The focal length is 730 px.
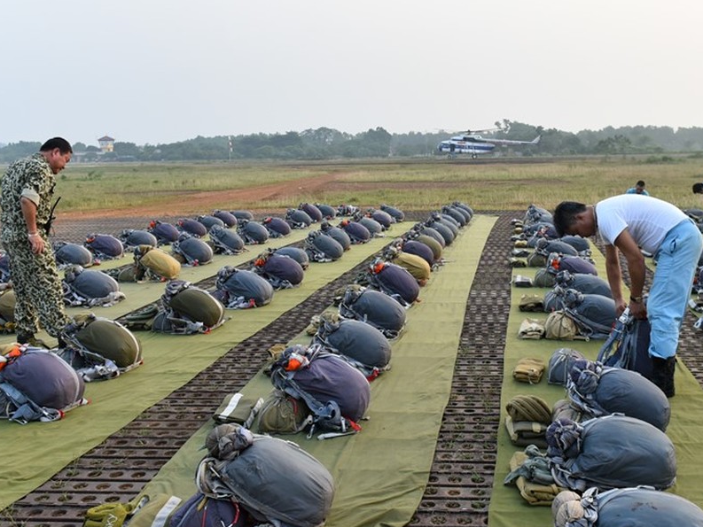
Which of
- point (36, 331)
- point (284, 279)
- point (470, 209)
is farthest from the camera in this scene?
point (470, 209)

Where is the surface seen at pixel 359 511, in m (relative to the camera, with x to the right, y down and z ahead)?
(0.06, 1.88, 5.53)

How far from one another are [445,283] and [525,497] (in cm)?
914

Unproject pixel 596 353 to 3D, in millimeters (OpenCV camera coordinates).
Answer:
(3208, 1185, 9386)

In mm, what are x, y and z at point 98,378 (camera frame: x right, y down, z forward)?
(-3027, 1382, 8881)

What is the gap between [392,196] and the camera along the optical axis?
1488 inches

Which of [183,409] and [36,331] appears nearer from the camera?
[183,409]

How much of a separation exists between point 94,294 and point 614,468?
10.5 meters

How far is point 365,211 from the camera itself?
2782cm

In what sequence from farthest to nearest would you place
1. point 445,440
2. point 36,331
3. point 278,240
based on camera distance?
point 278,240, point 36,331, point 445,440

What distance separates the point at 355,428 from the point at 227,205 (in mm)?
28885

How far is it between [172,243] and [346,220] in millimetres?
4920

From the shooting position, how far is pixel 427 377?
343 inches

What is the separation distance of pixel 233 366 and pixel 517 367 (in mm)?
3626

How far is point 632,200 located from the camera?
719 cm

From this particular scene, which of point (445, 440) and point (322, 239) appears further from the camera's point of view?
point (322, 239)

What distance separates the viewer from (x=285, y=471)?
505 centimetres

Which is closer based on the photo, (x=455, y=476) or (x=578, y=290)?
(x=455, y=476)

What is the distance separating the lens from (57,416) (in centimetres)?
759

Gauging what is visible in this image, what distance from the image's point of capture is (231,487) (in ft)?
16.5

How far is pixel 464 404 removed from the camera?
25.6 feet

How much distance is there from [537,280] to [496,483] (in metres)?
8.16

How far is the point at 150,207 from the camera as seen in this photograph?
1400 inches
